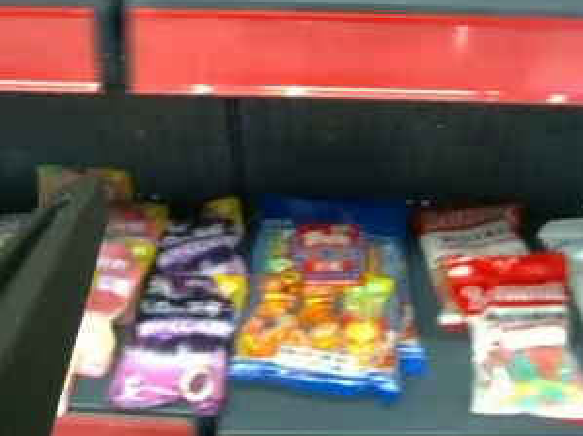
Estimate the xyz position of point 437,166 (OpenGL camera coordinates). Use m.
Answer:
(0.145, 0.050, -0.637)

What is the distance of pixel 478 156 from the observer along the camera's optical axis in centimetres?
62.7

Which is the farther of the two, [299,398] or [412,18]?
[299,398]

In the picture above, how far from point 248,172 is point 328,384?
9.40 inches

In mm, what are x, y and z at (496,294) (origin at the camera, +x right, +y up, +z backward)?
(183, -70, -569)

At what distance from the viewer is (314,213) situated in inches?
24.91

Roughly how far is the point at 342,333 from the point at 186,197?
23.7 centimetres

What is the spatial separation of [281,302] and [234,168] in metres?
0.159

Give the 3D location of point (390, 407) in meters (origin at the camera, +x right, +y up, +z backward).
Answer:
(0.080, -0.155, -0.515)

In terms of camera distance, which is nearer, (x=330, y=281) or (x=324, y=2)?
(x=324, y=2)

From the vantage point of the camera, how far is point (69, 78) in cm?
28.0

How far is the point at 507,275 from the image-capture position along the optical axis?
0.579m

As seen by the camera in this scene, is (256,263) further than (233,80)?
Yes

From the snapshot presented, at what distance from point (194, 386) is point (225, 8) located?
1.131ft

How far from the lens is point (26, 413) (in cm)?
8.9

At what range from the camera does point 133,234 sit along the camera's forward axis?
25.13 inches

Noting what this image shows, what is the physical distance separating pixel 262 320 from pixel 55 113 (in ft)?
0.945

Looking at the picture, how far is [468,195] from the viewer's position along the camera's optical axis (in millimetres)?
661

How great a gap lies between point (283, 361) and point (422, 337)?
0.131m

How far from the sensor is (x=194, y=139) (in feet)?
2.064

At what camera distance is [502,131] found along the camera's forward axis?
606 mm
